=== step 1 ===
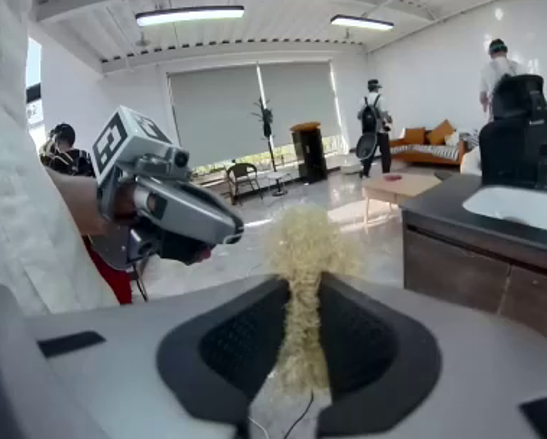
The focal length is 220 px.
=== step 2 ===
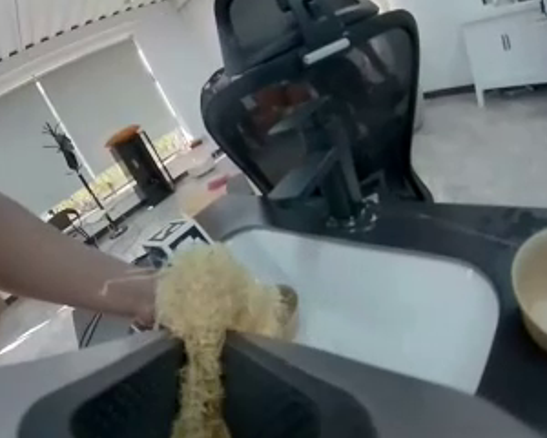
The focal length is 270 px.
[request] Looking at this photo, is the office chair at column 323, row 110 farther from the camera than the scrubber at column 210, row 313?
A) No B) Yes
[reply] B
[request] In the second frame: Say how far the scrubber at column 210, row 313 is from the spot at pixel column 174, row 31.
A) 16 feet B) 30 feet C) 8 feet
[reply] A
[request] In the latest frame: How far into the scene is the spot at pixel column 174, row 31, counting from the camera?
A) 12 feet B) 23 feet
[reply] A
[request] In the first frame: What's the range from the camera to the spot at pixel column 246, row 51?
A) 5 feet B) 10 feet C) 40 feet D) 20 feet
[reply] B
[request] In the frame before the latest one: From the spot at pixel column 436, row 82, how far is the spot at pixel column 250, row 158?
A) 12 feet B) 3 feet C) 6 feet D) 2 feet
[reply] A
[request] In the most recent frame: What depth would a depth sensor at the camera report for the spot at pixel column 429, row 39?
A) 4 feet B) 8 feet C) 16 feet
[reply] B
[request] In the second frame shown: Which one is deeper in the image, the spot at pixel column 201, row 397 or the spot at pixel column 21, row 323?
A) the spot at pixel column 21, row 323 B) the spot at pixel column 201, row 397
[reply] A
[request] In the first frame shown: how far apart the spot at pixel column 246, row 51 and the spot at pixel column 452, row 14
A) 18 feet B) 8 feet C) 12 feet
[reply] C
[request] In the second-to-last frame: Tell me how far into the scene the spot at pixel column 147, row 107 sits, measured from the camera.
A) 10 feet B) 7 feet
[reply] A
